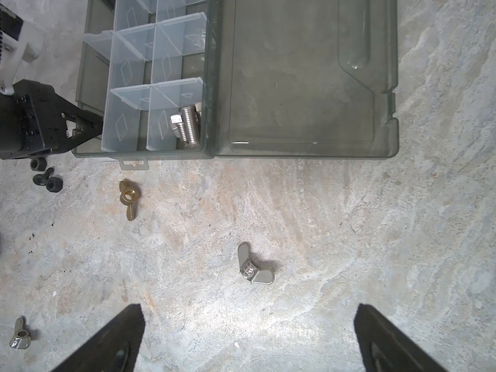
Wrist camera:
Query: If you kept only the pixel columns with index above width / 2, would the part of the organizer box located at (149, 154) still be visible?
Result: No.
Query: To move the organizer box located at (149, 154) toward the frame edge it is already nearest, should the wrist yaw left or right?
Result: Right.
